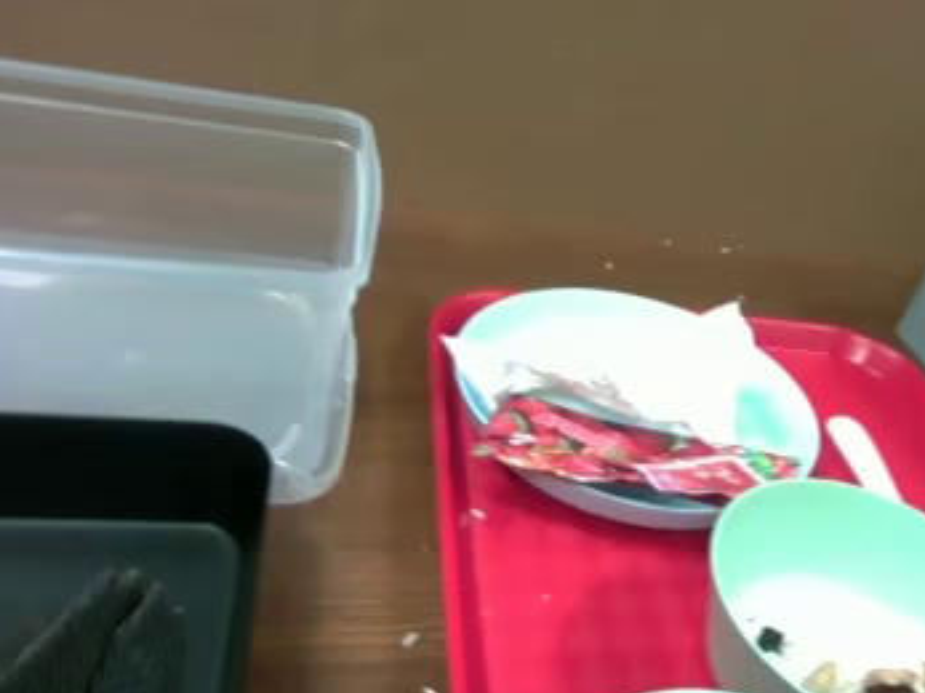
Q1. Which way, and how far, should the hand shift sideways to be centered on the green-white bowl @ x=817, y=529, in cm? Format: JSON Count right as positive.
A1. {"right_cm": 9.0}

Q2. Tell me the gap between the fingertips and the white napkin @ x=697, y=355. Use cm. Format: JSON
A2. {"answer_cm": 40.0}

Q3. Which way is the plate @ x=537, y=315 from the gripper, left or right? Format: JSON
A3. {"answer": "left"}

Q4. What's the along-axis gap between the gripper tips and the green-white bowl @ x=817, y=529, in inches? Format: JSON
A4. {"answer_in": 8.0}

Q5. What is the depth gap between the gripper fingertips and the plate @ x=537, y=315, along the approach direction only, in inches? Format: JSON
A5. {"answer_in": 14.1}

